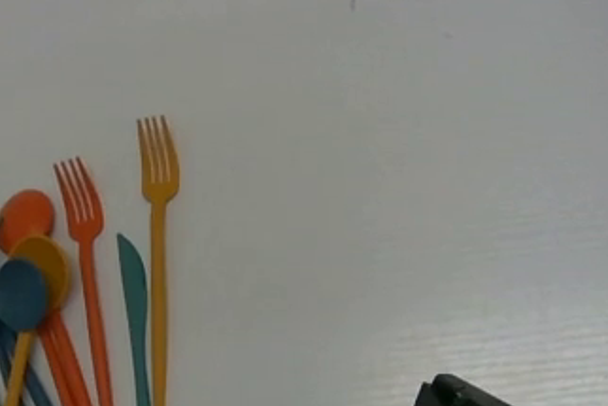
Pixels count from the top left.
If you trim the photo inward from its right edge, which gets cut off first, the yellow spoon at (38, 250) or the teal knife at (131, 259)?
the teal knife
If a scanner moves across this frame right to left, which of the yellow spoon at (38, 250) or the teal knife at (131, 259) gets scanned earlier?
the teal knife
